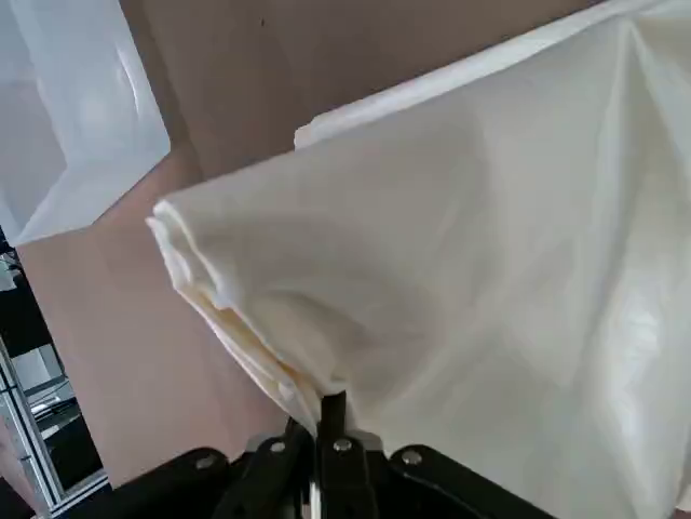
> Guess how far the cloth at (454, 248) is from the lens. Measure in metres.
0.188 m
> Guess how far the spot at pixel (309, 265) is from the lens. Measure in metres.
0.158 m
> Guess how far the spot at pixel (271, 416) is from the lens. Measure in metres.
0.454 m
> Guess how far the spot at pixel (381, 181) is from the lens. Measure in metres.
0.170 m
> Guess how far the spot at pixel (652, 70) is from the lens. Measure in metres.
0.177 m
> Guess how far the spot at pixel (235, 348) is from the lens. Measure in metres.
0.146 m
